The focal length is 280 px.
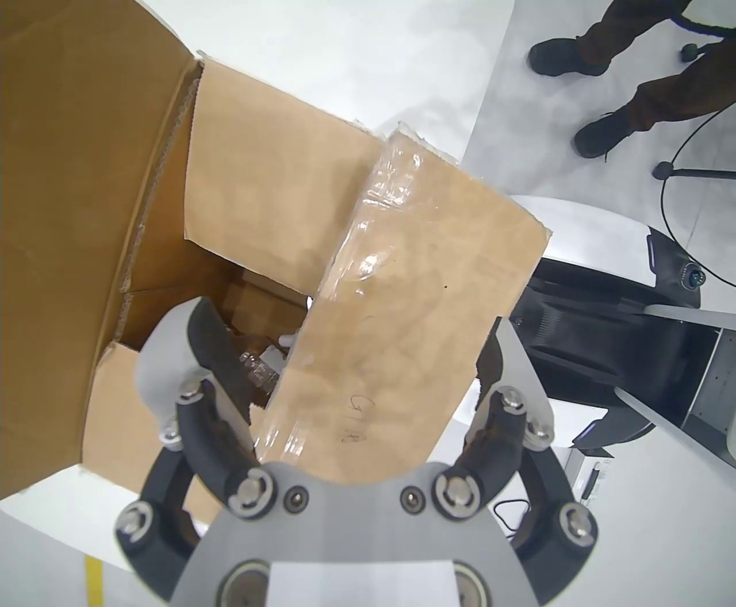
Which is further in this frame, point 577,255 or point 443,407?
point 577,255

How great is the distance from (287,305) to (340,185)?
19.1 cm

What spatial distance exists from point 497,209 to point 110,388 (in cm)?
27.9

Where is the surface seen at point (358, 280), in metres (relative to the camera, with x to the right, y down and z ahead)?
(0.000, -0.015, 0.158)

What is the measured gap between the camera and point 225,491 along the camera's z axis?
5.9 centimetres

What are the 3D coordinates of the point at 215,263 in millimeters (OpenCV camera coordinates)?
(-146, -45, 279)

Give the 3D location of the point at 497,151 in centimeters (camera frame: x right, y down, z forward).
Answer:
(46.0, -51.3, 88.1)

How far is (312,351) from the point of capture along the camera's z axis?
6.56 inches

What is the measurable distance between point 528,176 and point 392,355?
3.325ft

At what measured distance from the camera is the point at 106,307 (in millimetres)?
172

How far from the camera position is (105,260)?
16.1cm

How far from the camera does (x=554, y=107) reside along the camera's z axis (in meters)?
0.847

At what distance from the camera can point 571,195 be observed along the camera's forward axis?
34.93 inches

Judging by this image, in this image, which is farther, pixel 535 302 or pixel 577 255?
pixel 535 302

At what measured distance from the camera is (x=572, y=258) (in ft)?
1.884

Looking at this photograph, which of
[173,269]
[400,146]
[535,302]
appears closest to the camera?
[400,146]

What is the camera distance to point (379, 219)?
5.90 inches

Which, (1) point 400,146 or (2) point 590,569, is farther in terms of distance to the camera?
(2) point 590,569

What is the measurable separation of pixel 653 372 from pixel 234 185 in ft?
2.677

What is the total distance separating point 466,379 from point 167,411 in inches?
6.44

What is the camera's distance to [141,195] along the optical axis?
0.534 feet

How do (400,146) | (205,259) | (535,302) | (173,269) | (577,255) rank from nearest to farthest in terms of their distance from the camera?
(400,146) < (173,269) < (205,259) < (577,255) < (535,302)

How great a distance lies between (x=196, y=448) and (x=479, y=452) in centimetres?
7.3
